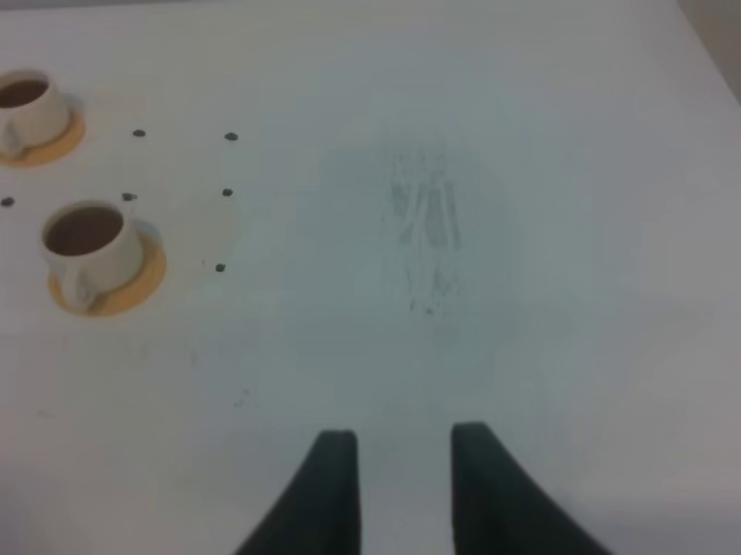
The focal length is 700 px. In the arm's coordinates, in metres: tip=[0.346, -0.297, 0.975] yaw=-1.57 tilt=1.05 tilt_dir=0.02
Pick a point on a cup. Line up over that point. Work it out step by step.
Cup: at (90, 248)
Going straight down, the gripper lands: below the image
Error right in the image ≈ -0.188 m
Error up in the image ≈ 0.241 m
Image right, in the arm's axes = (cos(yaw), sin(yaw)) = (cos(-1.57), sin(-1.57)) = (0.001, -1.000)
Image up, in the arm's axes = (-sin(yaw), cos(yaw)) = (1.000, 0.001)
Move = error right * image right + error up * image up = -0.188 * (0.001, -1.000) + 0.241 * (1.000, 0.001) = (0.241, 0.188) m
Target = tip + move = (0.346, -0.297) + (0.241, 0.188) = (0.587, -0.109) m
Length of the move = sqrt(0.241^2 + 0.188^2) = 0.306 m
Lined up before the move (within 0.02 m)? 0.306 >= 0.02, so no
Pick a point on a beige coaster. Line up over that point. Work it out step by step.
Beige coaster: at (132, 294)
Going straight down, the gripper lands: below the image
Error right in the image ≈ -0.164 m
Error up in the image ≈ 0.219 m
Image right, in the arm's axes = (cos(yaw), sin(yaw)) = (cos(-1.57), sin(-1.57)) = (0.001, -1.000)
Image up, in the arm's axes = (-sin(yaw), cos(yaw)) = (1.000, 0.001)
Move = error right * image right + error up * image up = -0.164 * (0.001, -1.000) + 0.219 * (1.000, 0.001) = (0.219, 0.164) m
Target = tip + move = (0.346, -0.297) + (0.219, 0.164) = (0.565, -0.133) m
Length of the move = sqrt(0.219^2 + 0.164^2) = 0.274 m
Lined up before the move (within 0.02 m)? 0.274 >= 0.02, so no
